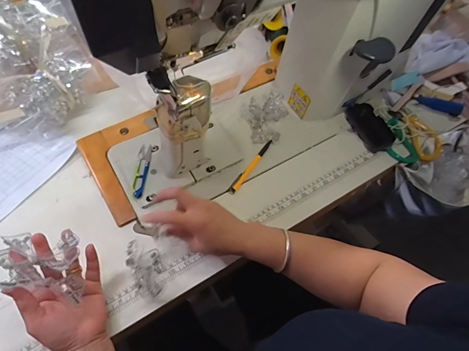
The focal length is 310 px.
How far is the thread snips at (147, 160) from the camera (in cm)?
54.2
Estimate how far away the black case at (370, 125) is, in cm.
63.2
